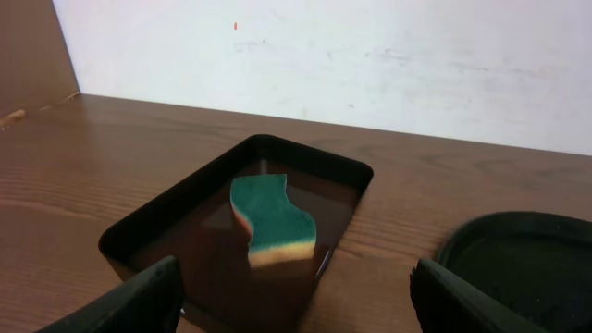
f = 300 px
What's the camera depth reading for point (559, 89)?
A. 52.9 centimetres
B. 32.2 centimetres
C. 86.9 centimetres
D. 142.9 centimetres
A. 52.9 centimetres
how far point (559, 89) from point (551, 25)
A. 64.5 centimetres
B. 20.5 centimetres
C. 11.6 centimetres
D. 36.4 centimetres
C. 11.6 centimetres
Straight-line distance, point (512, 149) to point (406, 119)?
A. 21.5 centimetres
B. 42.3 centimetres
A. 21.5 centimetres
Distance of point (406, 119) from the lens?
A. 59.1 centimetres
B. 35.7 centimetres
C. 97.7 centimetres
A. 59.1 centimetres
